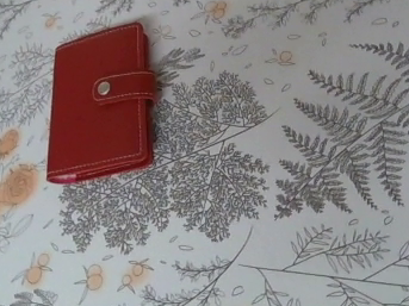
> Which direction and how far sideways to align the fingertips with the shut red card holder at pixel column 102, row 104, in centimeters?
6.1 cm left.
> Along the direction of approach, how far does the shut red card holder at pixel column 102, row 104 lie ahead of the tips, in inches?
8.3 in.
